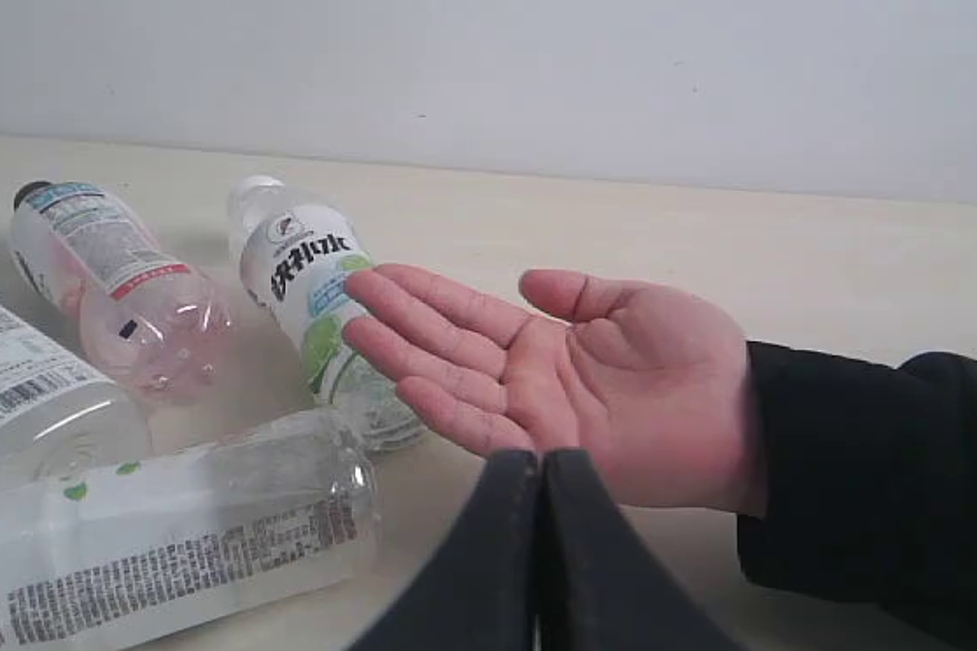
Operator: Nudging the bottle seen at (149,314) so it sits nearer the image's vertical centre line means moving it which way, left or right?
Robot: right
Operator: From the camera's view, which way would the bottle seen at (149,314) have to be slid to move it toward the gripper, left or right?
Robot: right
